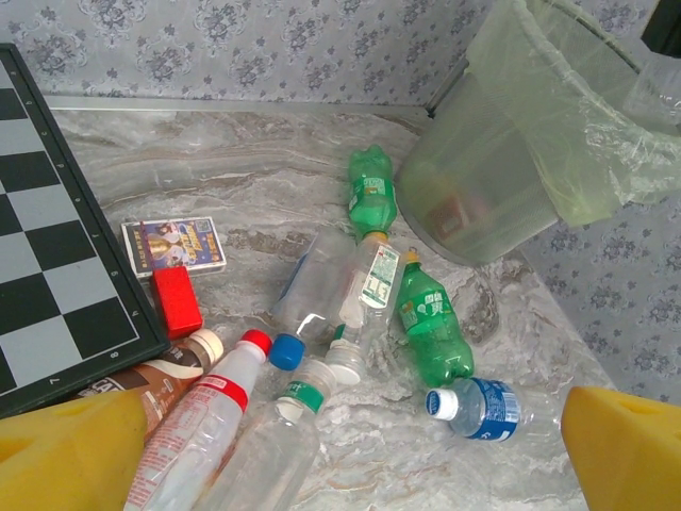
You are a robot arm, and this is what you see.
**Question:** Rotate the picture 90 degrees clockwise: which edge, top or bottom, is the brownish-orange bottle at x=162, y=380 now closer to?
**Answer:** top

**Question:** If paint floods the photo upward from the bottom, does the brownish-orange bottle at x=162, y=380 stay clear of it longer than the small red block at x=171, y=284?
**Answer:** no

